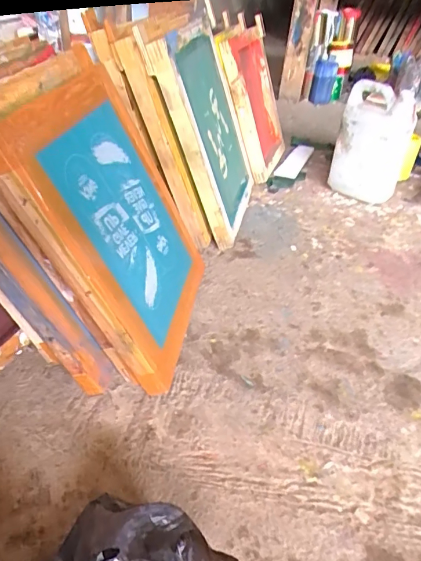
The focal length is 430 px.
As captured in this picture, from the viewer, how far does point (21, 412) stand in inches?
26.28

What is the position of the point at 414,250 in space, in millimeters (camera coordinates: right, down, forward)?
(508, -76, 1077)

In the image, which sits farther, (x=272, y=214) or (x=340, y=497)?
(x=272, y=214)

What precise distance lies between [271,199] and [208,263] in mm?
359

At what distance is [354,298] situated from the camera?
926mm

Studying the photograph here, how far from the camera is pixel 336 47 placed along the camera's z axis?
1.884 metres

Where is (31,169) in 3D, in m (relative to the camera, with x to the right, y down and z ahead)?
(-0.226, -0.141, 0.547)

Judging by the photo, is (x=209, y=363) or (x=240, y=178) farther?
(x=240, y=178)

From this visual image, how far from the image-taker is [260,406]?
2.333ft

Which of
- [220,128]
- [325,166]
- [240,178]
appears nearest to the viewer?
[220,128]

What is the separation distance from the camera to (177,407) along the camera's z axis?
70.1cm

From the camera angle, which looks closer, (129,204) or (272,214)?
(129,204)

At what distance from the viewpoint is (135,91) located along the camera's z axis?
0.859 m

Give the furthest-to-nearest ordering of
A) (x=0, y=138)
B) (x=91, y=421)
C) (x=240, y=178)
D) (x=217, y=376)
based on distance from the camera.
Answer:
(x=240, y=178)
(x=217, y=376)
(x=91, y=421)
(x=0, y=138)

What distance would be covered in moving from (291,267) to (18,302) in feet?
1.991

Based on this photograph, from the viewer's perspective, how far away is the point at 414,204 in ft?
4.130

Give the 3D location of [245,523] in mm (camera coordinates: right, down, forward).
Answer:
(46, 317, 565)

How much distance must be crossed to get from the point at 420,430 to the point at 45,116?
2.400ft

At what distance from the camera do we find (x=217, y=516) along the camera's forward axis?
0.571m

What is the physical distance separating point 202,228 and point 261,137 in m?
0.496

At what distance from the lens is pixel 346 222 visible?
1.166 meters

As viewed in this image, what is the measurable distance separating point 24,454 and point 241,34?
1123 millimetres

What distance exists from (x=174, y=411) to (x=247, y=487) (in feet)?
0.534
